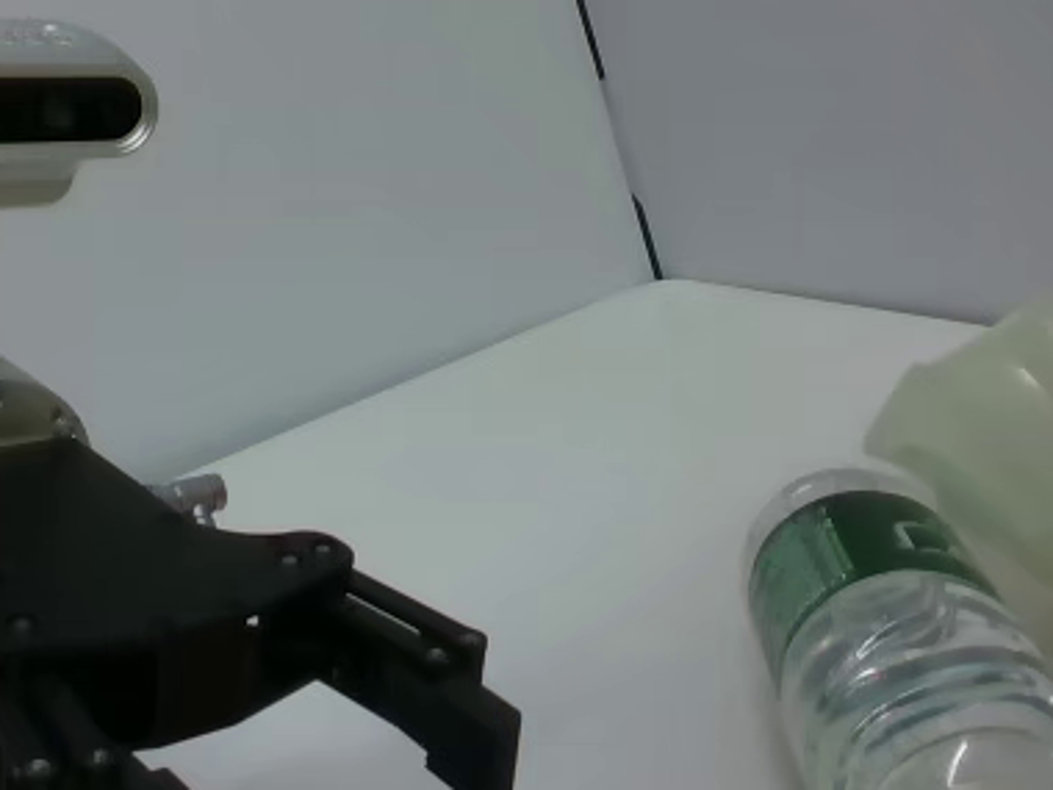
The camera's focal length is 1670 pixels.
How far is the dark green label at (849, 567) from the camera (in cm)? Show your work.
Actual size ≈ 5.8 cm
Endpoints: (749, 605), (952, 529)
Size in the image = sqrt((952 - 749)^2 + (605 - 529)^2) = 217 px
Distance = focal length * actual size / size in the image = 1670 * 5.8 / 217 = 44.6 cm
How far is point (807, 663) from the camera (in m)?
0.394
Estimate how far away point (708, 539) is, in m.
0.594
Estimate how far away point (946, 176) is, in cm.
70.7
